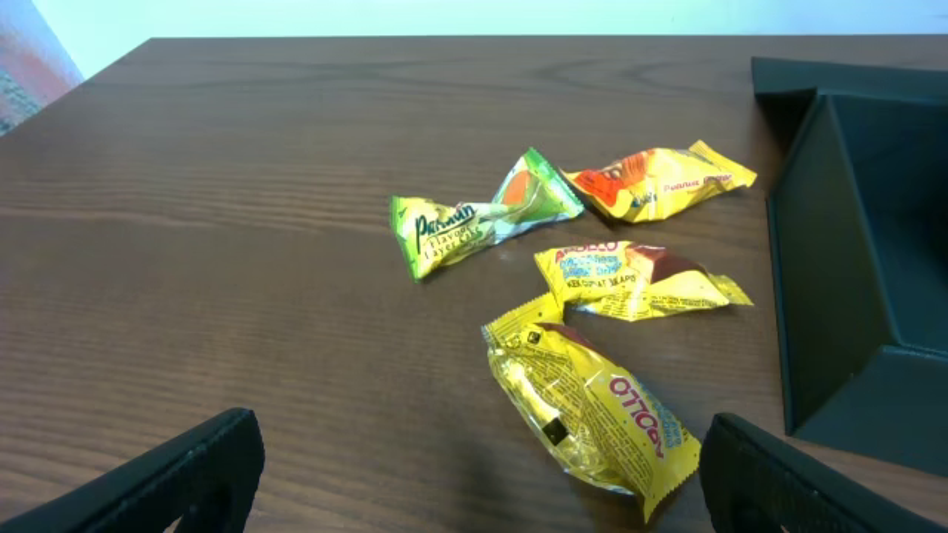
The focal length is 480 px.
The yellow packet seen at (x=616, y=438) or the green packet seen at (x=442, y=231) — which is the hand nearer to?
A. the green packet
B. the yellow packet
B. the yellow packet
My fingers vs the Apollo packet seen at (x=656, y=182): how far apart, left to right?
A. left by 117mm
B. right by 117mm
B. right by 117mm
